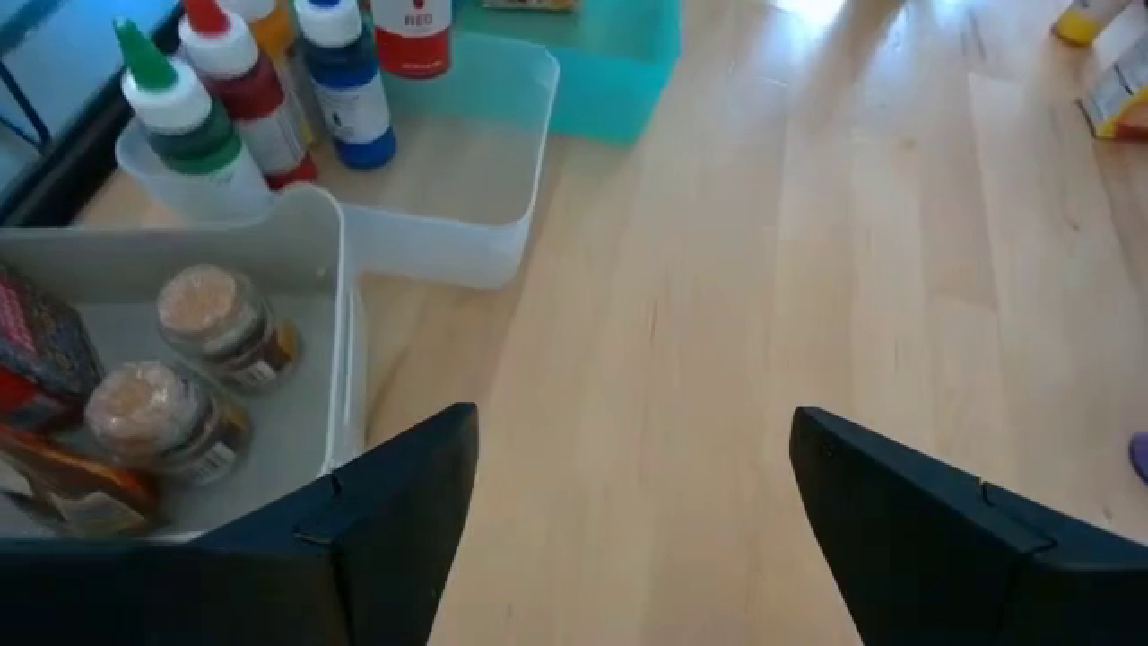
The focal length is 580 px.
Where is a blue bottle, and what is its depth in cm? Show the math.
Pixel: (341, 60)
Endpoints: (316, 90), (378, 73)
Span in the image = sqrt((378 - 316)^2 + (90 - 73)^2) = 64 px
Actual span: about 3.2 cm
Depth = focal length * actual span / span in the image = 580 * 3.2 / 64 = 29.0 cm
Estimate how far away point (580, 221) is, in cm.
34.7
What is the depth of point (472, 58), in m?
0.320
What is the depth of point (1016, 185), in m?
0.405
